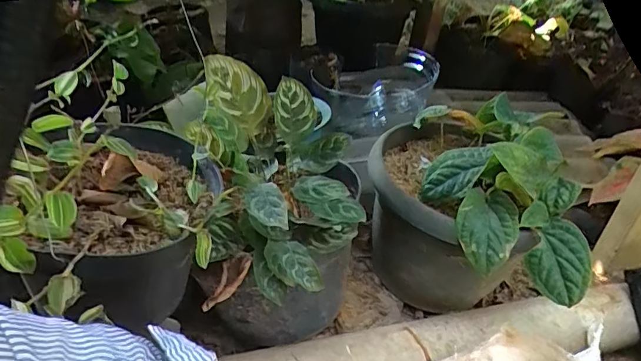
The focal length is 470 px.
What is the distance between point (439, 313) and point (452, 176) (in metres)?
0.194

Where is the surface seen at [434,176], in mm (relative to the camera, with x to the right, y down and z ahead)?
(133, -5, 546)

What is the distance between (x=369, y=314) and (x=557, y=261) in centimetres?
24.1

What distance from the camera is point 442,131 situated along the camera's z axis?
0.646 metres

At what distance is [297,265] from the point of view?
37.4cm

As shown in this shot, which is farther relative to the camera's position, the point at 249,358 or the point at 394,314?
the point at 394,314

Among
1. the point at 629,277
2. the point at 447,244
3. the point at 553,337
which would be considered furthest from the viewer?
the point at 629,277

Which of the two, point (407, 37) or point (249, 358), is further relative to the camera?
point (407, 37)

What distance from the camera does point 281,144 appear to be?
621 millimetres

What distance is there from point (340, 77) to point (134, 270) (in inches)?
33.29

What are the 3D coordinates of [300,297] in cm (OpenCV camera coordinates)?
(-2.1, 12.3, 48.9)

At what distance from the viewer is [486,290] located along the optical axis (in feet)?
1.910

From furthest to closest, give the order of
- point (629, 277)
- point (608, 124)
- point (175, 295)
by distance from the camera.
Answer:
point (608, 124)
point (629, 277)
point (175, 295)

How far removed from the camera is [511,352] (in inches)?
22.68

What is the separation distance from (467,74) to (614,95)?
0.374m

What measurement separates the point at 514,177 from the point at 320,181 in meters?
0.196

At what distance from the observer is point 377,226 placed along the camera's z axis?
0.612 metres

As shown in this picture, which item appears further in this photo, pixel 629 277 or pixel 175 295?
pixel 629 277

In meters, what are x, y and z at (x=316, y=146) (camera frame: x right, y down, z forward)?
(-0.004, -0.039, 0.522)

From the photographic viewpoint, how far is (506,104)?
22.97 inches

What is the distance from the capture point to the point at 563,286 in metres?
0.470

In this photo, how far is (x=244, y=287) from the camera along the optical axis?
1.496 feet

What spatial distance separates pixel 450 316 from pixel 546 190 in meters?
0.198
